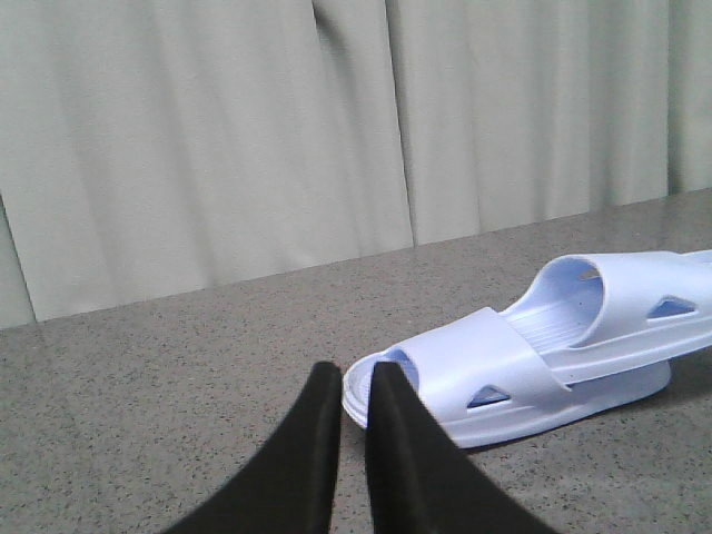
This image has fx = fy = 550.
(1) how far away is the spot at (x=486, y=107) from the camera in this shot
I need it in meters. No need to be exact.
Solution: It's 0.68 meters away.
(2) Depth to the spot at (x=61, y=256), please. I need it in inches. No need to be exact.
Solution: Close to 22 inches.
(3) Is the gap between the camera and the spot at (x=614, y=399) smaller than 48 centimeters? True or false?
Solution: true
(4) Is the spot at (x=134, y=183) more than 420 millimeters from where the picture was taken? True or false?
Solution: true
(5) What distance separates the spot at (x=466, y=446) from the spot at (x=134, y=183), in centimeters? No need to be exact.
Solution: Approximately 42 centimeters.
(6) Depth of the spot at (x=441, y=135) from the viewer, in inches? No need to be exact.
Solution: Its depth is about 26 inches.
